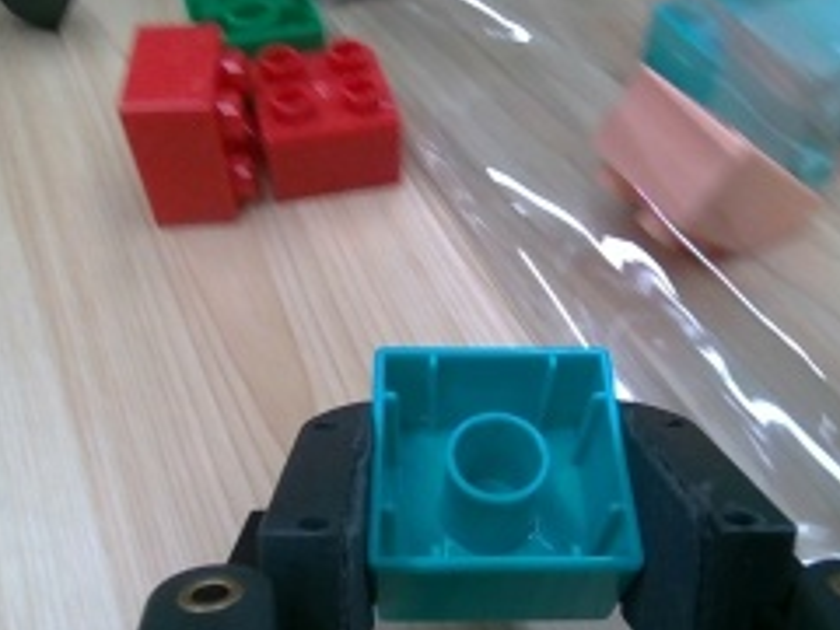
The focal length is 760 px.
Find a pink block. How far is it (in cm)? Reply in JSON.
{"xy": [736, 204], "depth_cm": 15.4}
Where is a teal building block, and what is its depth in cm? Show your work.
Position in the image: (470, 400)
Edges: (505, 351), (505, 617)
Apparent size = 617 - 351 = 266 px
Physical size: about 3.2 cm
Distance from the camera = focal length * physical size / apparent size = 760 * 3.2 / 266 = 9.1 cm
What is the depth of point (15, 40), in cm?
22.0
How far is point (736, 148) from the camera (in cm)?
14.3
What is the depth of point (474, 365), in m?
0.10
